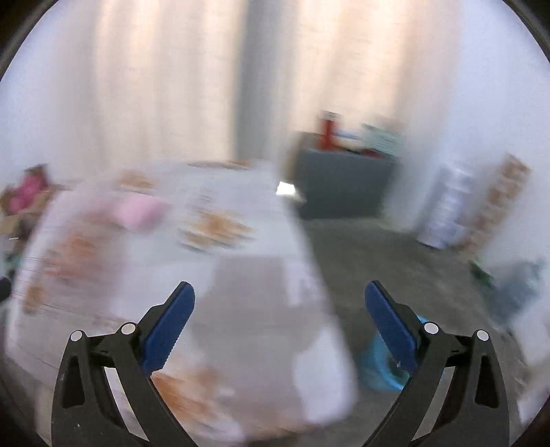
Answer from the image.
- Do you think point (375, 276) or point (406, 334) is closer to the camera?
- Point (406, 334).
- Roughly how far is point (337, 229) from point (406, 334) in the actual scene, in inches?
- Approximately 41.9in.
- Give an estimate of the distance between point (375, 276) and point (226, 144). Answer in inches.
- Approximately 38.3in.
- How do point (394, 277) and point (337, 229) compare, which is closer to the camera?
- Point (394, 277).
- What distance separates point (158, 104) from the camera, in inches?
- Approximately 31.2in.
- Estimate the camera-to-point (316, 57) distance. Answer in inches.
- Approximately 31.4in.
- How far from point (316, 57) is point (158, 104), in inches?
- Approximately 32.2in.
